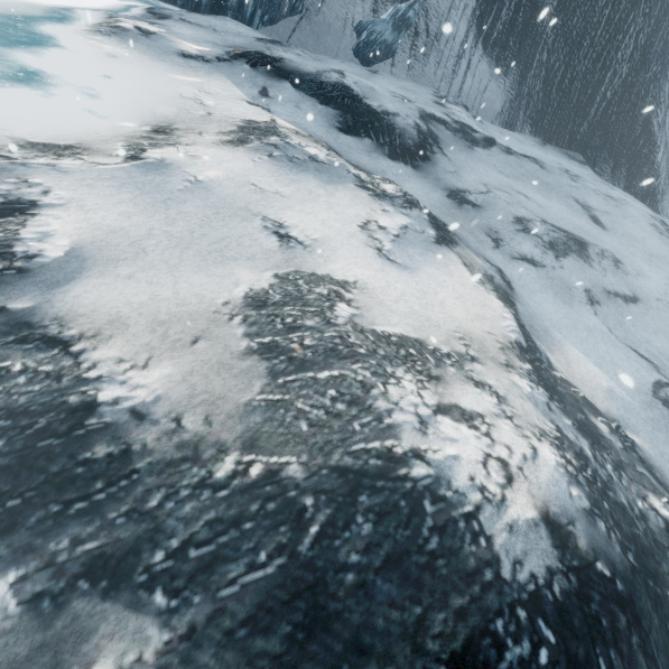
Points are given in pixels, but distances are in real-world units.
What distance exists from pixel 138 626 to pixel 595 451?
8.07 ft

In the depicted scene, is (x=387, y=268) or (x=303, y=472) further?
(x=387, y=268)

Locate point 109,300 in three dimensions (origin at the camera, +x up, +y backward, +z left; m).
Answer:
(0.20, -2.16, 1.34)

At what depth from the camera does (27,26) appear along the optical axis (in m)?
5.93

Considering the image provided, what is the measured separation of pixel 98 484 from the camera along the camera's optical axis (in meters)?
1.44

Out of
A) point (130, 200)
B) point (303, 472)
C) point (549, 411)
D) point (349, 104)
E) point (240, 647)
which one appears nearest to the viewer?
point (240, 647)

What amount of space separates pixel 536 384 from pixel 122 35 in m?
8.66

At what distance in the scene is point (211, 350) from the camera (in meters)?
2.01

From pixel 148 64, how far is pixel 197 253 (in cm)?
562

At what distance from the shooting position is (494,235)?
17.9 feet

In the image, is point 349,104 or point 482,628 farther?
point 349,104

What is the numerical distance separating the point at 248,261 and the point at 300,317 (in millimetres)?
809

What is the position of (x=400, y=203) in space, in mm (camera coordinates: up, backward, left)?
(1519, -4188, -770)

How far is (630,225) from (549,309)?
712 cm

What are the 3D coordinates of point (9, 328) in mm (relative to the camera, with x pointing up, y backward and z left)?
(28, -1939, 1737)

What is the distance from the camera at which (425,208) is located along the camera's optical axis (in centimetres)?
447

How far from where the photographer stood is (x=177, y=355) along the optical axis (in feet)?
6.40

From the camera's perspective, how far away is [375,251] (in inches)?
130

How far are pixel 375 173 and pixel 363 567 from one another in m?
5.81

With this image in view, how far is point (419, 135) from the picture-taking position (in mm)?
7467

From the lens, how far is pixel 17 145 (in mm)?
3282

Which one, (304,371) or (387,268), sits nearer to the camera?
(304,371)

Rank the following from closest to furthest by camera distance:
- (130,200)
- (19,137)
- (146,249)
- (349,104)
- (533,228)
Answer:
(146,249) < (130,200) < (19,137) < (533,228) < (349,104)
